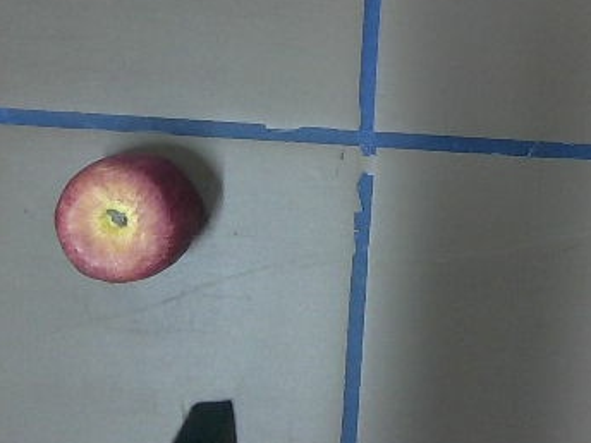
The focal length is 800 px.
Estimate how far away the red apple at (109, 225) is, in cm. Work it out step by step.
True size ≈ 7.7 cm
Edges: (64, 248), (192, 184)
Size in pixels = √((192 - 64)² + (248 - 184)²) = 143 px
Distance from the camera = focal length × true size / size in pixels = 800 × 7.7 / 143 = 43.1 cm
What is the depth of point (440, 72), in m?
0.493
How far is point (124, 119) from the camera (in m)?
0.492
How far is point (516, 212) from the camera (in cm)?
49.9
